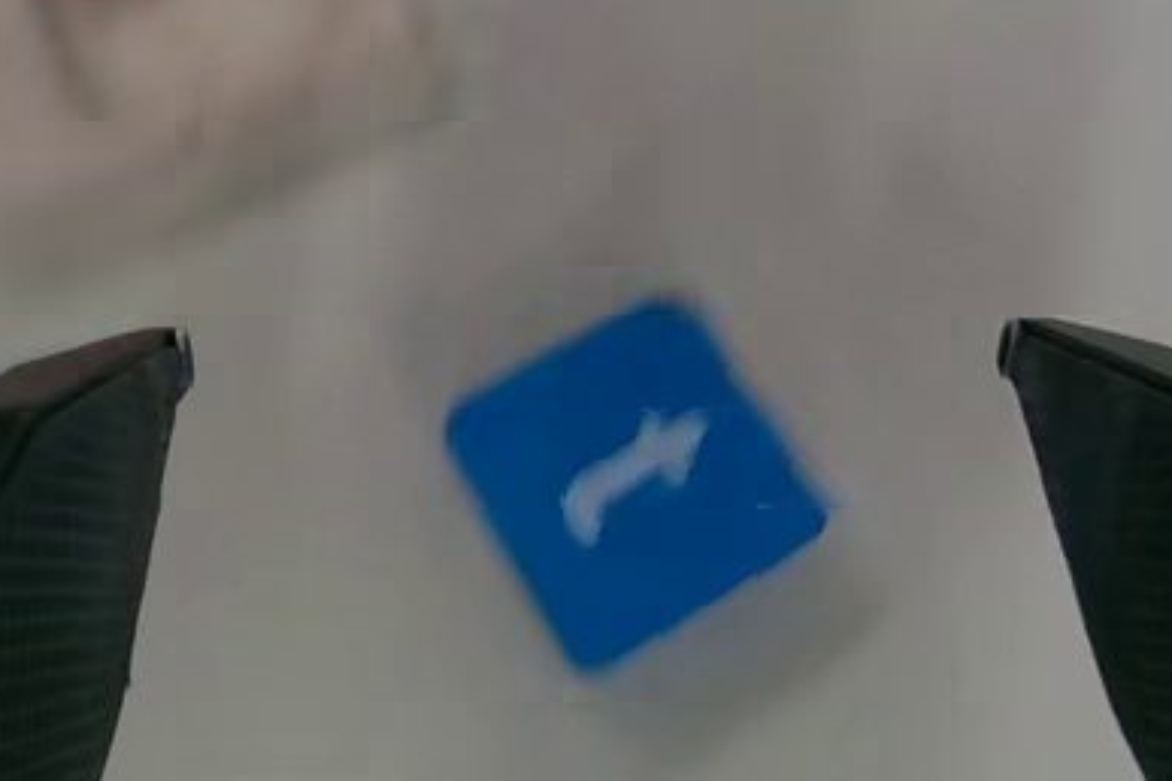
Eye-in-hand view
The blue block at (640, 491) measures 3 centimeters across.
